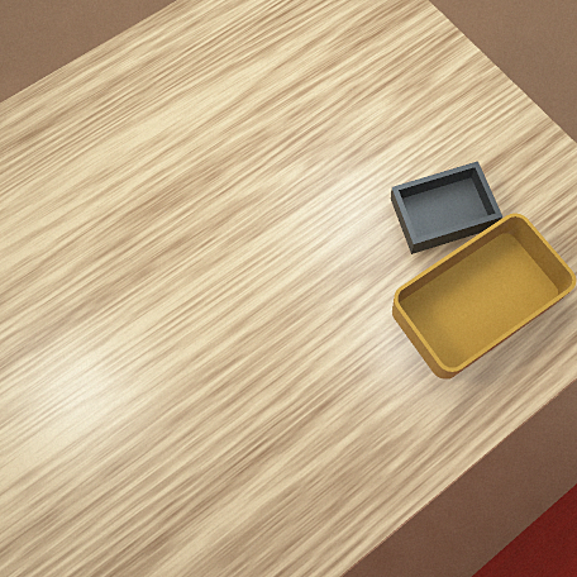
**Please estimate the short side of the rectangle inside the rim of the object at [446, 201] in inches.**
2.7

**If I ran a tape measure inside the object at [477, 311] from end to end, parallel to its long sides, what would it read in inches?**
7.2

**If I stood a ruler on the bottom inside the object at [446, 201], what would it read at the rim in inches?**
1.1

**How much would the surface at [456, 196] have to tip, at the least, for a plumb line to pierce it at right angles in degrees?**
0

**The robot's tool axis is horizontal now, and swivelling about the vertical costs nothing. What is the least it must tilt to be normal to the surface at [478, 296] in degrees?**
90

